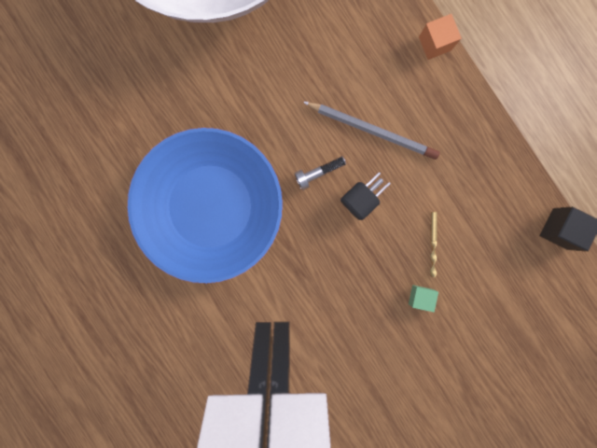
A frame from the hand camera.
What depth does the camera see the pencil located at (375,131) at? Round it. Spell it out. thirty-seven centimetres
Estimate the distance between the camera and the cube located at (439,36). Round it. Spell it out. thirty-six centimetres
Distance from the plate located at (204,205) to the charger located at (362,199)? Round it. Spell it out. fifteen centimetres
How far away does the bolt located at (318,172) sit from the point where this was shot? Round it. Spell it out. thirty-seven centimetres
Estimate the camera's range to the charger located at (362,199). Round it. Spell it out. thirty-five centimetres
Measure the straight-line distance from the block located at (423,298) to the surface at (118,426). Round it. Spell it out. thirty-two centimetres
